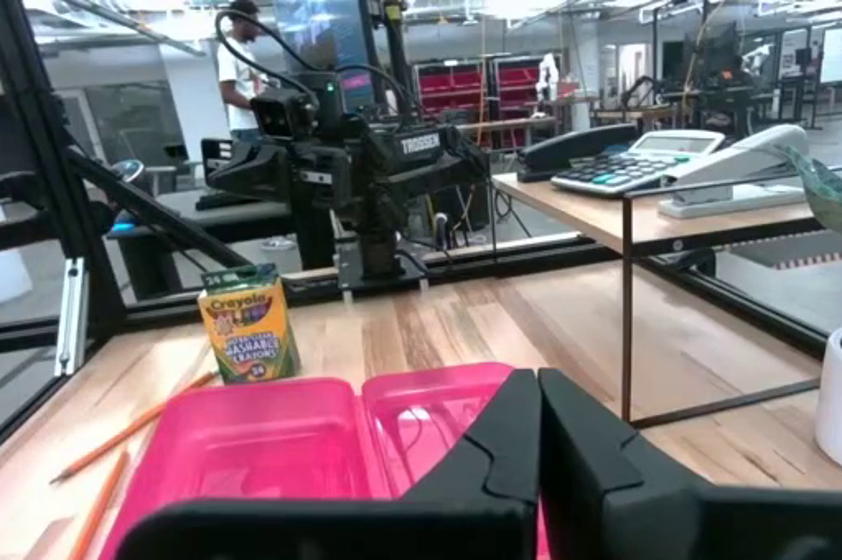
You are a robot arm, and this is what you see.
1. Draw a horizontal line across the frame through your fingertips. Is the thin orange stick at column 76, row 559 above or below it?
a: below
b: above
a
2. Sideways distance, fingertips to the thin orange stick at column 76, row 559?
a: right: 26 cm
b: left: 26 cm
b
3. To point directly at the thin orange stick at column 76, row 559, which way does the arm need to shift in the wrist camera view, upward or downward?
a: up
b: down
b
